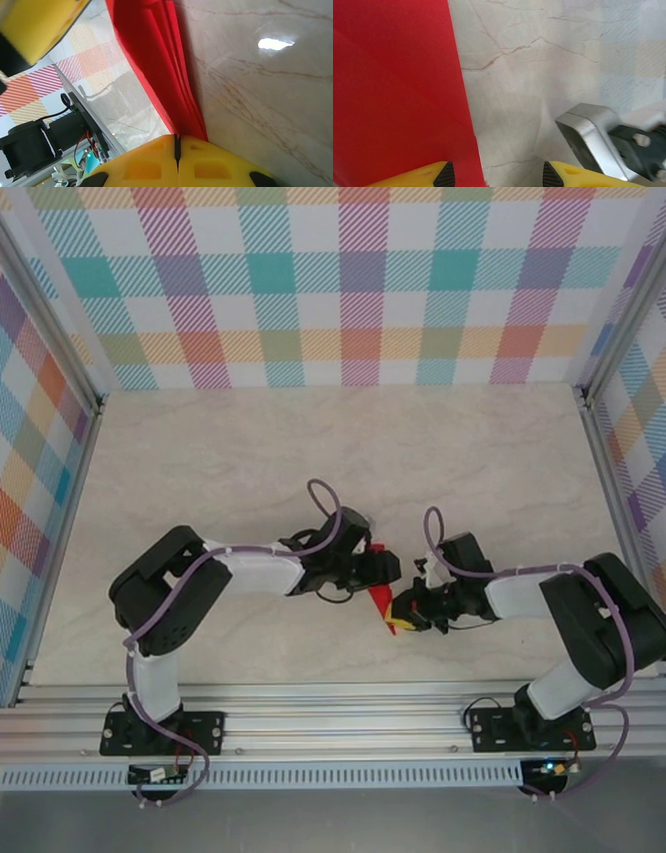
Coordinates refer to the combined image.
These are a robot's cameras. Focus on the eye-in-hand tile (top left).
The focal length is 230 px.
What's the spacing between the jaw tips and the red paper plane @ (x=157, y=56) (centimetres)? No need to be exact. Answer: I'd put it at 4 centimetres.
